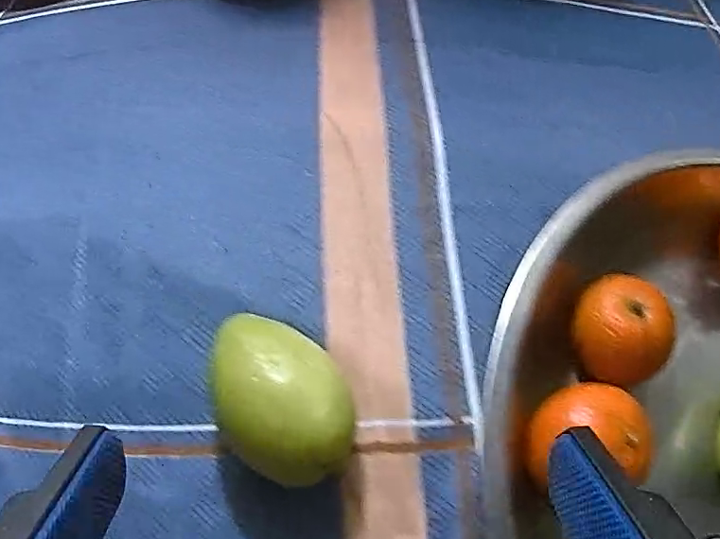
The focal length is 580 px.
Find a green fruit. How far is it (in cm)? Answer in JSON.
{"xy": [285, 411], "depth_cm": 14.8}
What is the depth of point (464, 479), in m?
0.168
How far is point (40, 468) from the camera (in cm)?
16.9
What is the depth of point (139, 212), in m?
0.211
